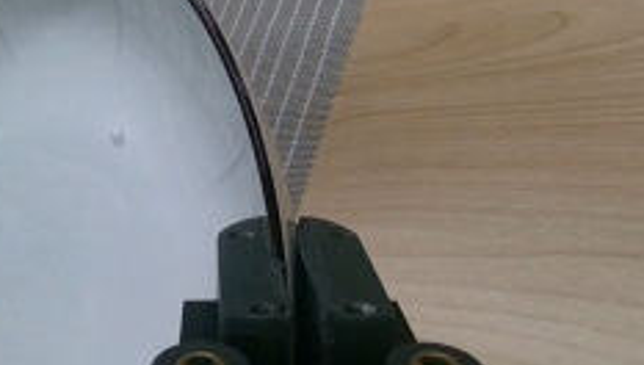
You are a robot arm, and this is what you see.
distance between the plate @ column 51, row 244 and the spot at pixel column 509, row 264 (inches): 5.8
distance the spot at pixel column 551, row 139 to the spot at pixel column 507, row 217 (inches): 1.3
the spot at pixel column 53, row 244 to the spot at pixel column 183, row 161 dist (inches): 2.2
